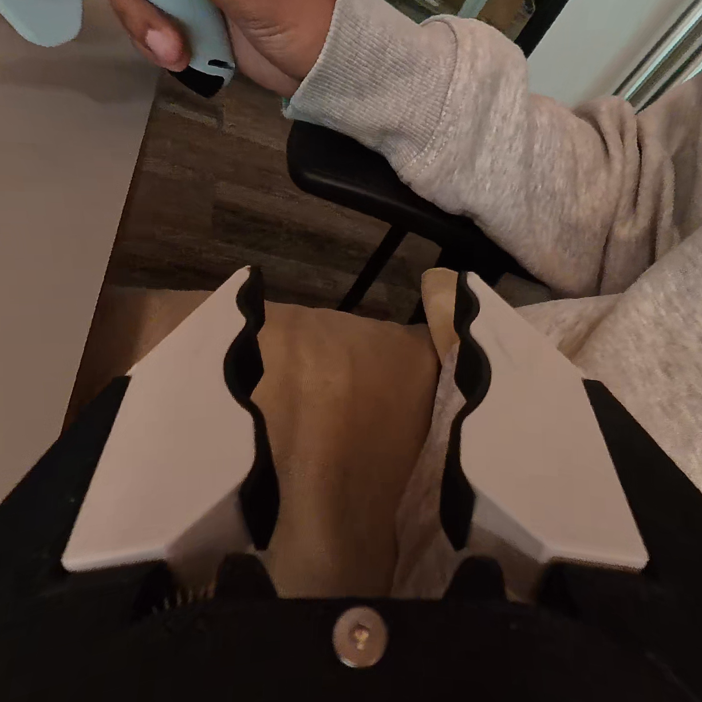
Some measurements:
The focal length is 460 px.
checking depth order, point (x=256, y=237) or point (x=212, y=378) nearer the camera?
Point (x=212, y=378)
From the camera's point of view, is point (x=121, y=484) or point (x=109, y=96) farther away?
Point (x=109, y=96)
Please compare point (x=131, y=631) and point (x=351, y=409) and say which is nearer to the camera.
Point (x=131, y=631)
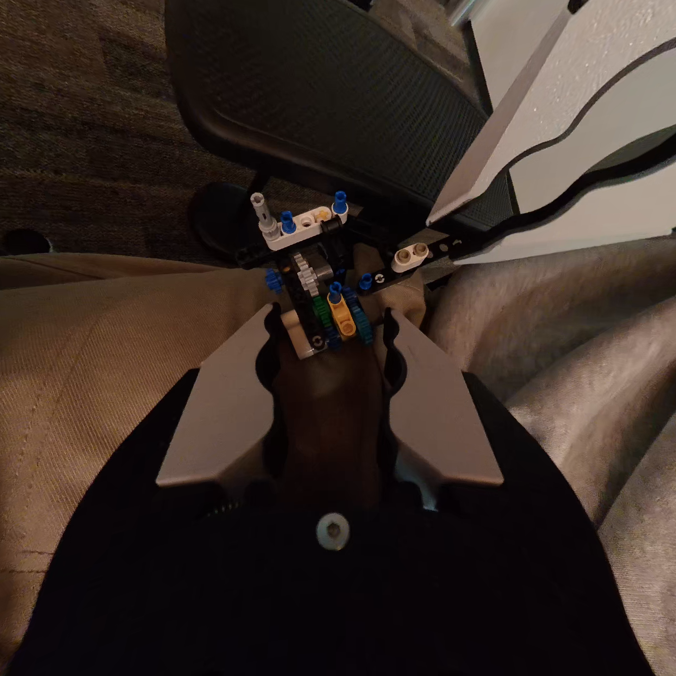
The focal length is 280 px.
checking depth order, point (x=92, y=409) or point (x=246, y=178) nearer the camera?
Point (x=92, y=409)
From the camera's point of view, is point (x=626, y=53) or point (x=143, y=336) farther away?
Point (x=143, y=336)
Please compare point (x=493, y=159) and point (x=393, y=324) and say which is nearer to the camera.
Point (x=493, y=159)
